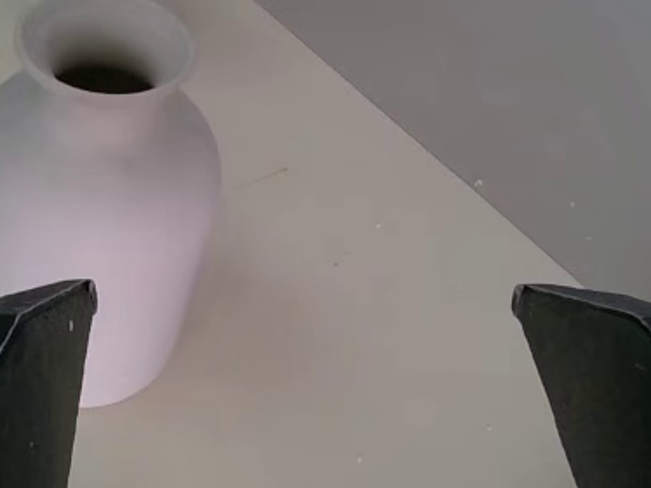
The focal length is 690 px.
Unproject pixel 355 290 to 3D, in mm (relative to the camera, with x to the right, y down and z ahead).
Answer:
(14, 22, 340)

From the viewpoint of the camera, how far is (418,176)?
0.418 m

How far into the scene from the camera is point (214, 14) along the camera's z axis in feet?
1.471

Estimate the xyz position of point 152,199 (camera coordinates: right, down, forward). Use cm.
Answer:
(-4.6, -1.2, 17.7)

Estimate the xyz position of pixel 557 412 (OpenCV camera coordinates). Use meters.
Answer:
(0.031, 0.023, 0.097)

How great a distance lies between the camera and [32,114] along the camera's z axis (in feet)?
0.561

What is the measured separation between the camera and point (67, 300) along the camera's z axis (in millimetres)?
90

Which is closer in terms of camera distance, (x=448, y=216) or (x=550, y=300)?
(x=550, y=300)

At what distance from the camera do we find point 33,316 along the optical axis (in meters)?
0.076

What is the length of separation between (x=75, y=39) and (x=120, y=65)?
14mm

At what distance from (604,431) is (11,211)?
15.6cm

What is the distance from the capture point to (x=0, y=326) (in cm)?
7.1

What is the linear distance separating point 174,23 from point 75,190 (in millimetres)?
52

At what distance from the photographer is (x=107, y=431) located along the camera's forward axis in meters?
0.248

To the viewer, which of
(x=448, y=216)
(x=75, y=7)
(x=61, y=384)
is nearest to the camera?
(x=61, y=384)

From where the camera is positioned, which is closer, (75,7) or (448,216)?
(75,7)

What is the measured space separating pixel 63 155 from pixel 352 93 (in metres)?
0.301

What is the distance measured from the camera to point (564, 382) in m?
0.094

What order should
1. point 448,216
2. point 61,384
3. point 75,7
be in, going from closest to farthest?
point 61,384 < point 75,7 < point 448,216

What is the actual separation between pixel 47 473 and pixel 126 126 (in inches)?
4.08

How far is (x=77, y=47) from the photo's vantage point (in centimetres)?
18.2

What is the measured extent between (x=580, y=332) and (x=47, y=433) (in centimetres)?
6.7
